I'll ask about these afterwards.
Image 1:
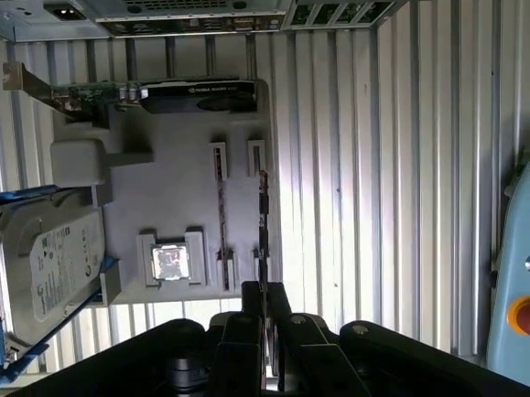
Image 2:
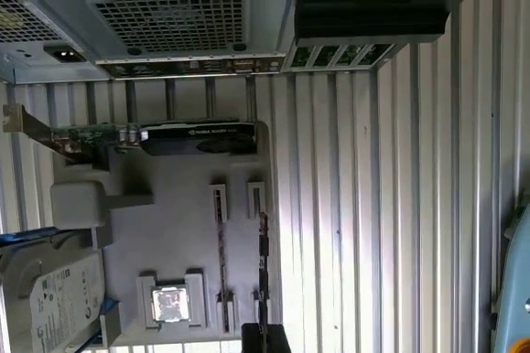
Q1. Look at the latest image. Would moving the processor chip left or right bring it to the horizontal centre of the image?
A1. right

